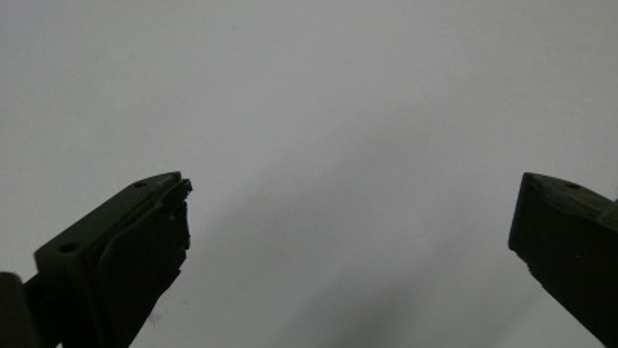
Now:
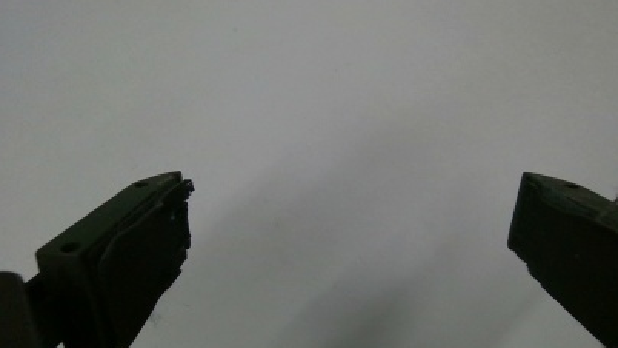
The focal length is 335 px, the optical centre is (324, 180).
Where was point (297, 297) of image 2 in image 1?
[296, 297]
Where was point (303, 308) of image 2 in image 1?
[302, 308]
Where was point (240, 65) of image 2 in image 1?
[239, 63]
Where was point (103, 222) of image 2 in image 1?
on the gripper
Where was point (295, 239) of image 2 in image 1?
[294, 238]
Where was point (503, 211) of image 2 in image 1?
[503, 211]
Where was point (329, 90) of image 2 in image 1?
[329, 88]
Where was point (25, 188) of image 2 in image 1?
[23, 187]
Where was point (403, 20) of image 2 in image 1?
[403, 18]
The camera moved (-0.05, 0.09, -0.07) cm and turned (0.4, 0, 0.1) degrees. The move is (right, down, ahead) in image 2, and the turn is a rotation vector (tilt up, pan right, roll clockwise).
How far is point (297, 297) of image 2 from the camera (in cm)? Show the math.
In image 1: (296, 297)
Lens distortion: small
Without the rotation = (296, 297) rotated by (-0.4, 0, -0.1) degrees = (296, 300)
Disparity in y = 300 - 297 = 3 px, too small to triangulate
Depth by eye ≈ 14.4 cm
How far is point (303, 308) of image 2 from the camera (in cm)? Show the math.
In image 1: (302, 308)
Lens distortion: small
Without the rotation = (302, 308) rotated by (-0.4, 0, -0.1) degrees = (302, 311)
Disparity in y = 311 - 308 = 3 px, too small to triangulate
Depth by eye ≈ 14.2 cm
